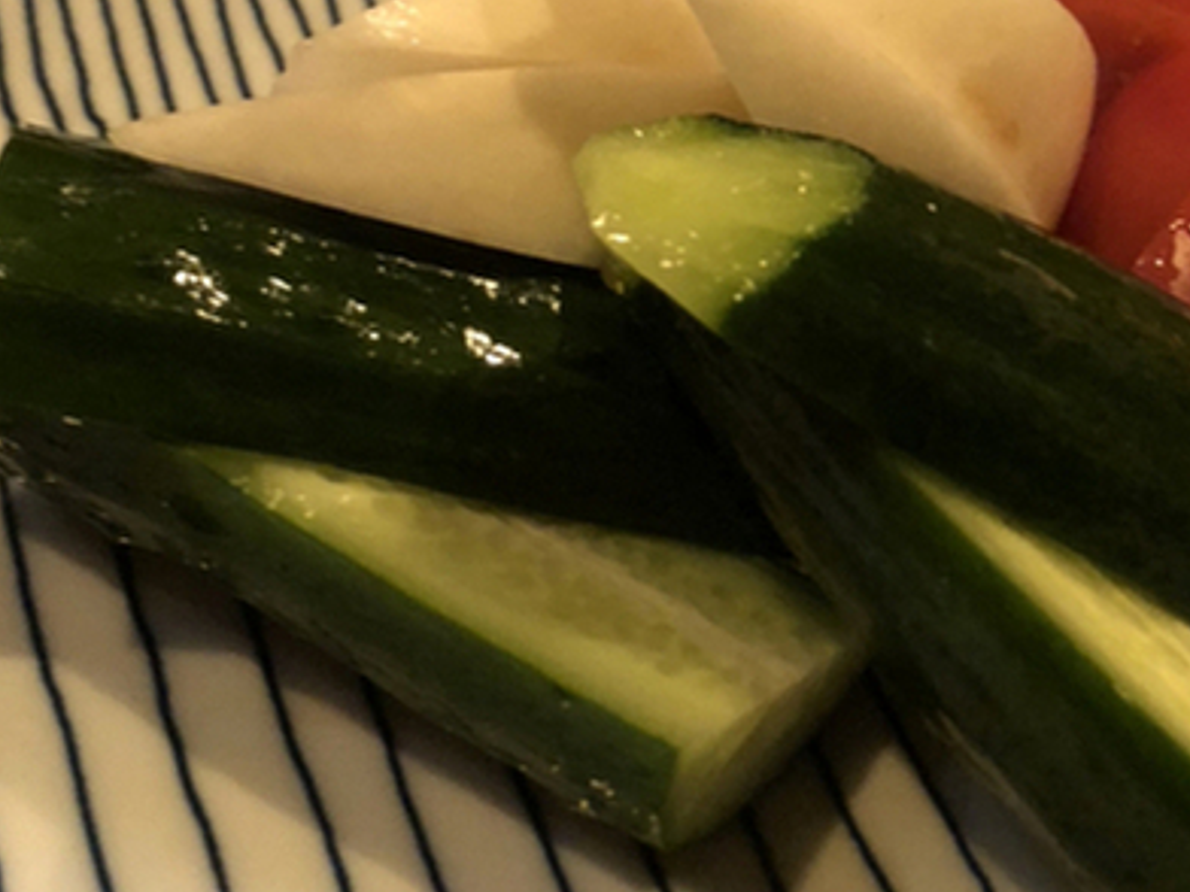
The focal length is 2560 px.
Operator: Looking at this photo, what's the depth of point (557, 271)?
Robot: 18.8 cm.
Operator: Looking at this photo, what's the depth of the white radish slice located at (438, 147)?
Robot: 18.4 cm.
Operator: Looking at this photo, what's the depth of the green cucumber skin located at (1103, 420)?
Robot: 17.0 cm.
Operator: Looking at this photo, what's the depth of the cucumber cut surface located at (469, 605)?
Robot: 17.5 cm.
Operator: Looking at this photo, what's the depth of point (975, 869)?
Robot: 18.5 cm.
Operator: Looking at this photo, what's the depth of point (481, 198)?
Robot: 18.6 cm.
